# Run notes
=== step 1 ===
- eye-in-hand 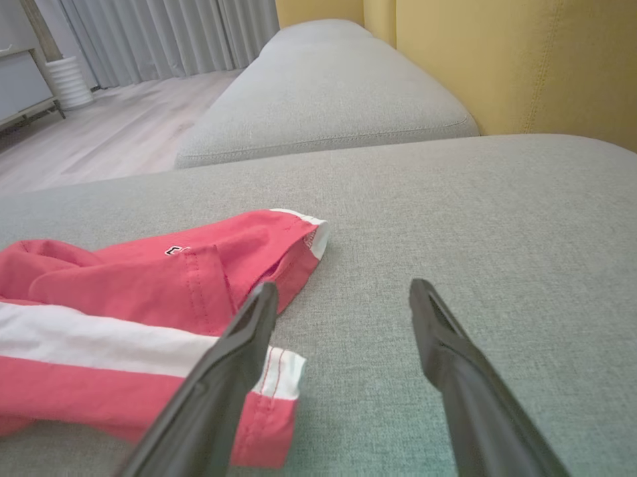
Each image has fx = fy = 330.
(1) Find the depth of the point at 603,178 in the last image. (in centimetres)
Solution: About 27.7 centimeters.
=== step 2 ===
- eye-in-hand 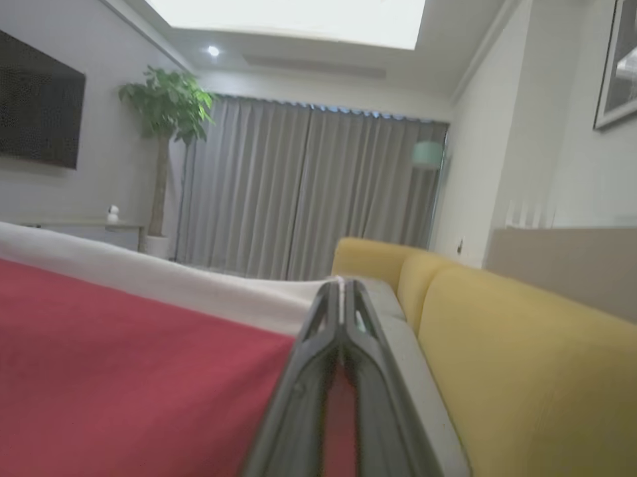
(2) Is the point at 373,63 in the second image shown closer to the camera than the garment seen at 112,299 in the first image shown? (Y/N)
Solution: N.
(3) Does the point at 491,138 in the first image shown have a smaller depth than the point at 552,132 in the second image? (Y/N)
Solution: Y.
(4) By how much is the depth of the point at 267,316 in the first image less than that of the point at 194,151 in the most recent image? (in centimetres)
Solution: 404.2 centimeters.
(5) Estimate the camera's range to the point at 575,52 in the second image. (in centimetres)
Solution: About 168.1 centimeters.
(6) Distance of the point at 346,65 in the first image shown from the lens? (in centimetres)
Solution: About 87.0 centimeters.
